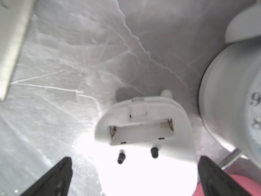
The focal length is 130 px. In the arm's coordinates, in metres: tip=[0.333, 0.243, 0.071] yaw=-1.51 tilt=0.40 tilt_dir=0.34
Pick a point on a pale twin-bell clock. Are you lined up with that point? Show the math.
Pale twin-bell clock: at (260, 101)
Spot straight below the gripper: (132, 163)
Gap right in the picture ~ 0.091 m
Gap up in the picture ~ 0.044 m
Picture right, in the arm's axes = (cos(yaw), sin(yaw)) = (cos(-1.51), sin(-1.51)) = (0.061, -0.998)
Picture up, in the arm's axes = (-sin(yaw), cos(yaw)) = (0.998, 0.061)
Move = gap right * picture right + gap up * picture up = 0.091 * (0.061, -0.998) + 0.044 * (0.998, 0.061) = (0.049, -0.088) m
Goal = tip + move = (0.333, 0.243) + (0.049, -0.088) = (0.382, 0.155) m
Distance to move = sqrt(0.049**2 + (-0.088)**2) = 0.101 m
Lined up (within 0.02 m)? 0.101 >= 0.02, so no
